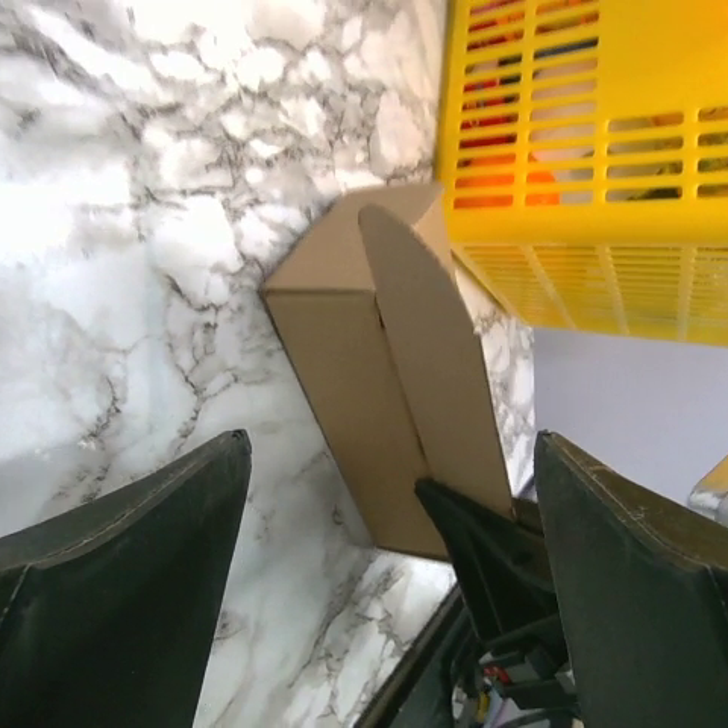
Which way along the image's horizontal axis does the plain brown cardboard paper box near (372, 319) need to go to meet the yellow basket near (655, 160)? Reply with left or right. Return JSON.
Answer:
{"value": "right"}
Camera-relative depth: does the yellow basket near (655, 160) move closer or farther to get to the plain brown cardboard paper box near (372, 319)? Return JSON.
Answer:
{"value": "closer"}
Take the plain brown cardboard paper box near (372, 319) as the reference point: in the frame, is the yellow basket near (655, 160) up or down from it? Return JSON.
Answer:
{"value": "up"}
